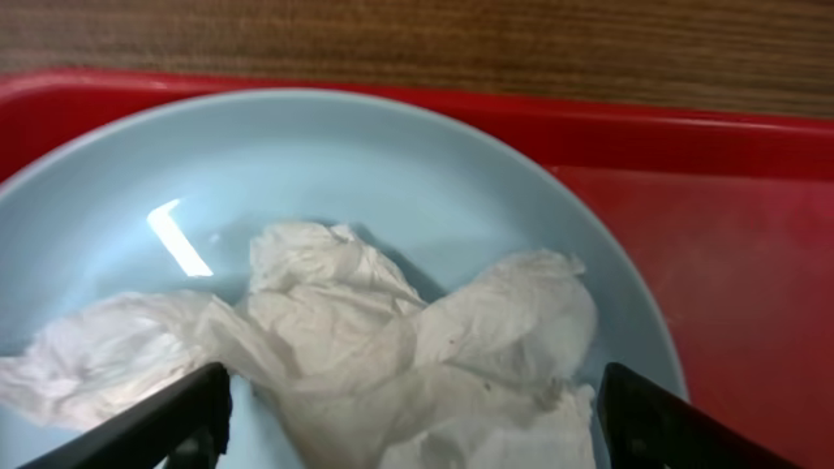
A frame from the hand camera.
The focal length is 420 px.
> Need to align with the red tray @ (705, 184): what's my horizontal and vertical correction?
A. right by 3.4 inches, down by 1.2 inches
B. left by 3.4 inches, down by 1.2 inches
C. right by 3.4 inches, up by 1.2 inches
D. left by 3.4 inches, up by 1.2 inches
C
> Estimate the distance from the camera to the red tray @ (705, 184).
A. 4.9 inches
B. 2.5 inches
A
